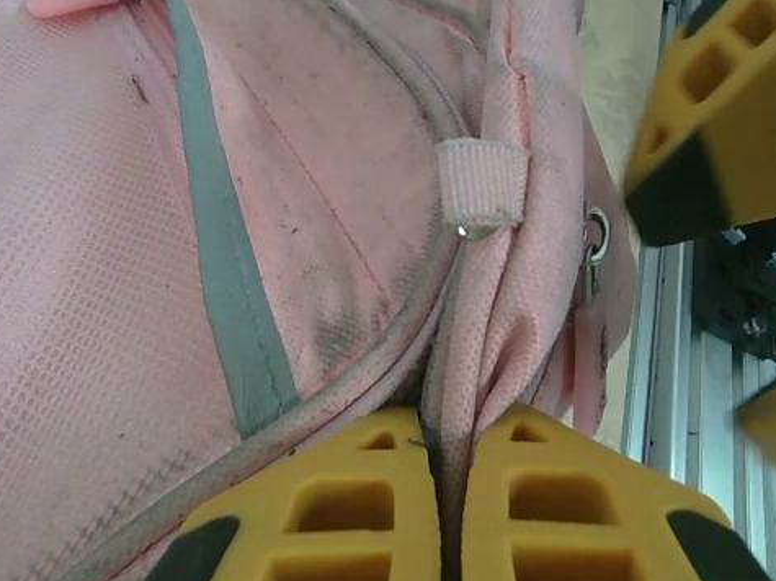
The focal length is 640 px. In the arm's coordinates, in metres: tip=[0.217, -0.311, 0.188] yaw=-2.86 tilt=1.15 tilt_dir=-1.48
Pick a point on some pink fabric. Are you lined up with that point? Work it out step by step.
Pink fabric: at (464, 354)
Where the gripper would land, going straight down: (455, 444)
Offset right in the picture ≈ -0.006 m
Offset up in the picture ≈ 0.006 m
Picture right, in the arm's axes = (cos(yaw), sin(yaw)) = (cos(-2.86), sin(-2.86)) = (-0.961, -0.278)
Picture up, in the arm's axes = (-sin(yaw), cos(yaw)) = (0.278, -0.961)
Move = offset right × picture right + offset up × picture up = -0.006 × (-0.961, -0.278) + 0.006 × (0.278, -0.961) = (0.007, -0.004) m
New position = tip + move = (0.217, -0.311) + (0.007, -0.004) = (0.224, -0.315) m
Distance to move = √(0.007² + (-0.004)²) = 0.008 m
Lined up (within 0.02 m)? 0.008 < 0.02, so yes
